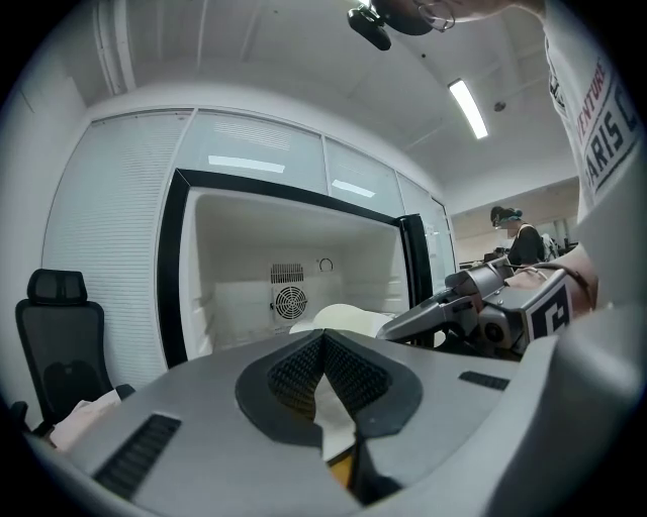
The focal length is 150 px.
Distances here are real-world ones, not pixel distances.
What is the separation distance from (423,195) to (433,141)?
1.39 metres

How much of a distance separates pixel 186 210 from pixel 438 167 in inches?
179.07

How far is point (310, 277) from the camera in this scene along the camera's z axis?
1.329 ft

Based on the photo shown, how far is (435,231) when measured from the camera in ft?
7.03

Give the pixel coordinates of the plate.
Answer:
(348, 317)

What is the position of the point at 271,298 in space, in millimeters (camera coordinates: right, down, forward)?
(-119, 96, 336)

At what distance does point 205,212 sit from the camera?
13.8 centimetres

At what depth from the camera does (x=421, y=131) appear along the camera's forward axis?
201.7cm

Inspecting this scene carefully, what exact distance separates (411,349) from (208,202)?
0.21 meters

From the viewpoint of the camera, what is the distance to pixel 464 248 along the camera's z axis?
3.00 m

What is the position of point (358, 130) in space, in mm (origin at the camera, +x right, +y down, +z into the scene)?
(427, -1520, 1500)

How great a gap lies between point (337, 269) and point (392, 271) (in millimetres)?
176

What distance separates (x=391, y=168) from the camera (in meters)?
1.70

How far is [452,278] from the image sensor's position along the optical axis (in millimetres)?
143

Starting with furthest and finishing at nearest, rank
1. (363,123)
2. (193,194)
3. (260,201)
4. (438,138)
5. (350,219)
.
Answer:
(438,138) → (363,123) → (350,219) → (260,201) → (193,194)

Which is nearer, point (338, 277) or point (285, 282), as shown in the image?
point (285, 282)

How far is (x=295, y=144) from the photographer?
40.24 inches

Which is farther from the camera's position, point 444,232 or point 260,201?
point 444,232
